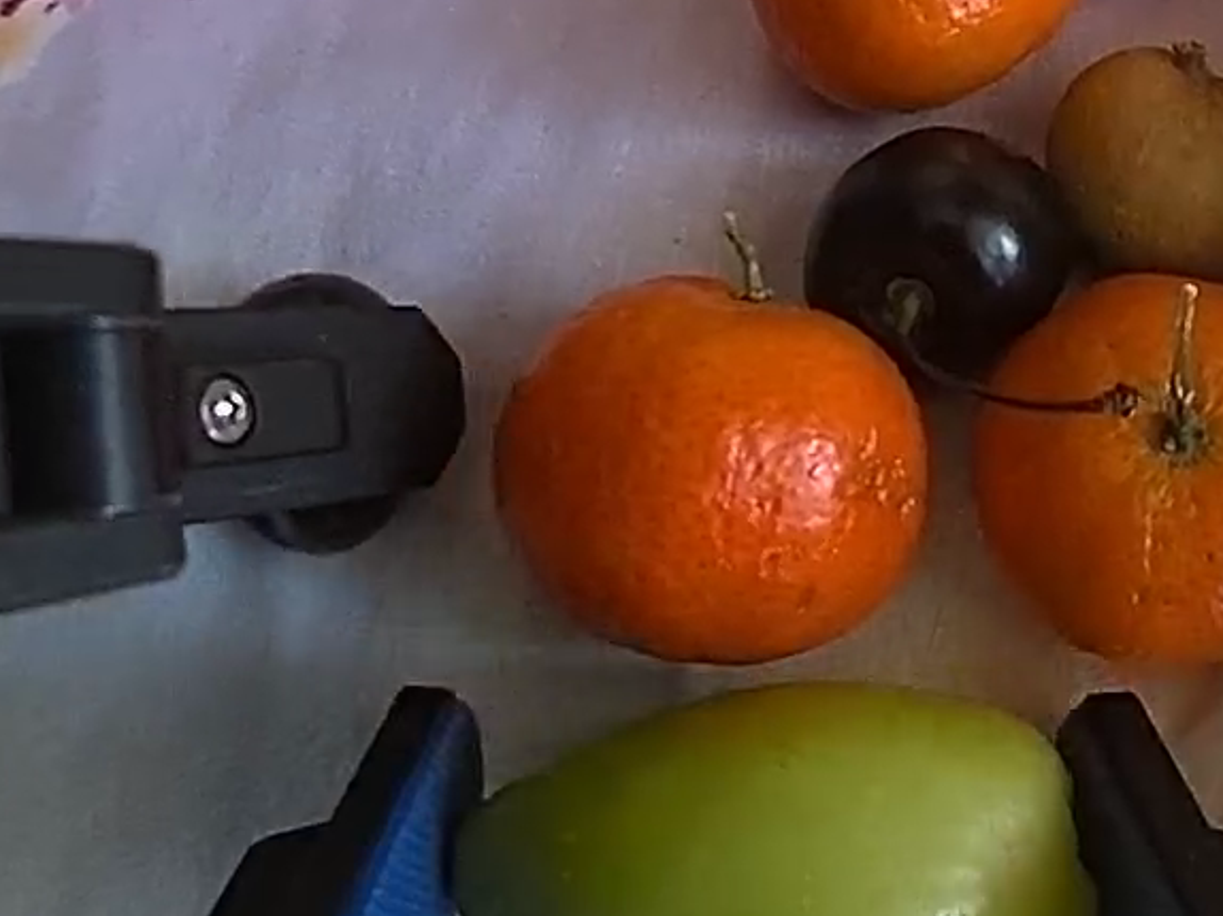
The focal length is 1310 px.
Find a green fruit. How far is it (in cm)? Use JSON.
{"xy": [770, 893], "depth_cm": 9.4}
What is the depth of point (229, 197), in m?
0.162
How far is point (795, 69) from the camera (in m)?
0.140
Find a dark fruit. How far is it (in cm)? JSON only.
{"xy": [947, 248], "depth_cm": 12.6}
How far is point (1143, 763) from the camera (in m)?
0.100
